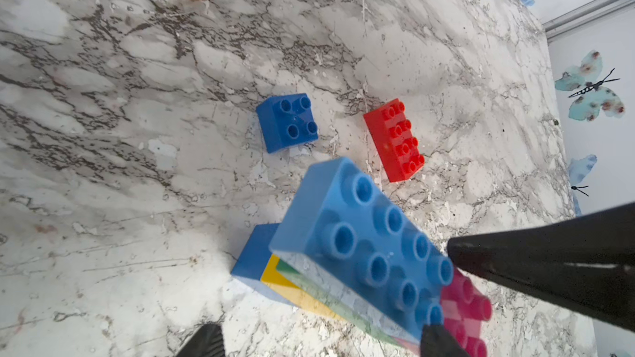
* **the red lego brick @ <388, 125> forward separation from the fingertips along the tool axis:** 194 mm
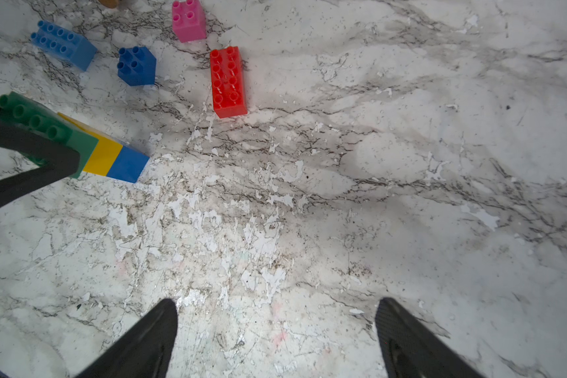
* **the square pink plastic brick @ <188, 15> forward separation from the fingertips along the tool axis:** 233 mm
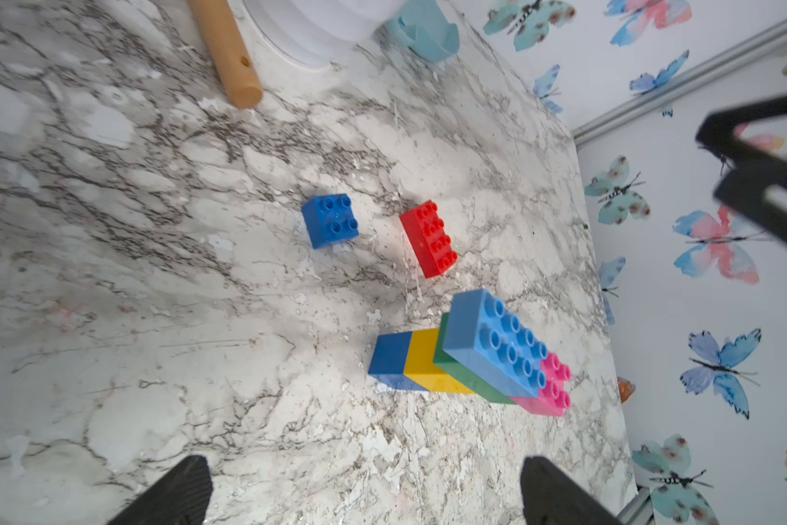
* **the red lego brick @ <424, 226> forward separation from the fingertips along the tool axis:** 232 mm
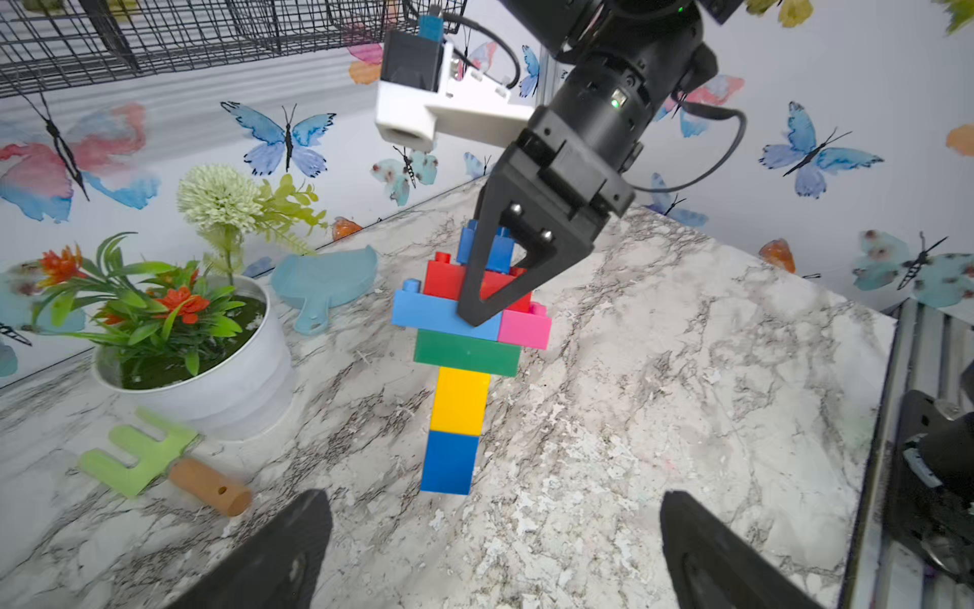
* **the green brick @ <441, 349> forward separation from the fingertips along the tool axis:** 101 mm
